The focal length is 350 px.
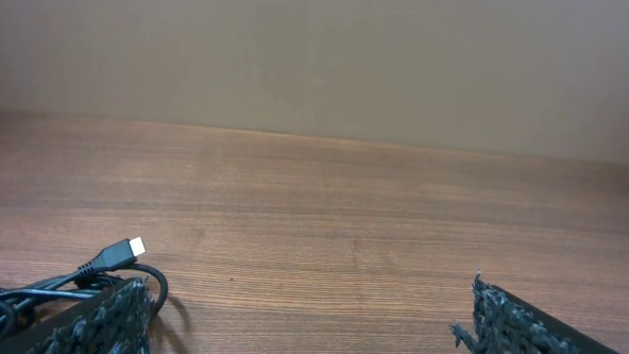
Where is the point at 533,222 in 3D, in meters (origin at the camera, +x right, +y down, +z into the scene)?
(0.297, 0.062, 0.460)

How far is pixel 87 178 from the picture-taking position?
1.434 ft

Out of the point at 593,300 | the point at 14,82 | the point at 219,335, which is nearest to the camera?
the point at 219,335

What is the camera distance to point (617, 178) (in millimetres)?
620

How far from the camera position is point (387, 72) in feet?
1.904

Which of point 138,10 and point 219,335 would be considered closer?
point 219,335

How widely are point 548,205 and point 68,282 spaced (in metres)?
0.590

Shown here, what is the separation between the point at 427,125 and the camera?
63.1cm

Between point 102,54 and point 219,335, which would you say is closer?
point 219,335

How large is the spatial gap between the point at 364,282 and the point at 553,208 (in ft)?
1.139

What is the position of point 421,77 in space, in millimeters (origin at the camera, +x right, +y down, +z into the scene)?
(182, -170, 586)

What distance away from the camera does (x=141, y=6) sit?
0.521 meters

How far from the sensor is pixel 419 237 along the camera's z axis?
0.404m

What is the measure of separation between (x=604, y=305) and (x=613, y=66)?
45.9cm

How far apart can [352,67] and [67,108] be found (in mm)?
496

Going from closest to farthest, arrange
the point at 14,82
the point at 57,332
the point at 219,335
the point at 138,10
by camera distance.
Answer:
the point at 57,332, the point at 219,335, the point at 138,10, the point at 14,82

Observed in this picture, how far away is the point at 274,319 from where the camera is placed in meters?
0.286

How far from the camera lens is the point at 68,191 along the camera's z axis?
0.408 meters

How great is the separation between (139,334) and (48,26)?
24.84 inches

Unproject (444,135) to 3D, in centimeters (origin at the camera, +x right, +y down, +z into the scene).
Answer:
(24.3, -7.7, 64.1)

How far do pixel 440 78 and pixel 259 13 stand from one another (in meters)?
0.316

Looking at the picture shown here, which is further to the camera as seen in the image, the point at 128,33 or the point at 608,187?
the point at 608,187

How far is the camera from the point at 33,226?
13.80 inches
